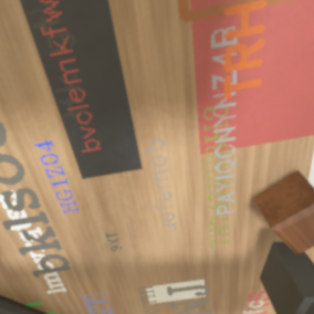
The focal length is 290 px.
Report the depth value at the block at 299,214. Give it in cm. Round it. Write numbers in words.
Answer: Nine centimetres
What is the distance between the camera and point 143,127 (cm)? Round it. Write numbers in words.
Answer: Nine centimetres
From the camera's point of view, is point 12,10 or point 66,270 farther away?
Answer: Point 66,270
Check whether point 18,269 lies at a greater depth than point 238,39. Reply YES or NO.
Answer: YES
Taking depth into account, what's the distance between point 66,270 and the block at 299,214 (cm)? Round it. Write numbers in words.
Answer: Ten centimetres
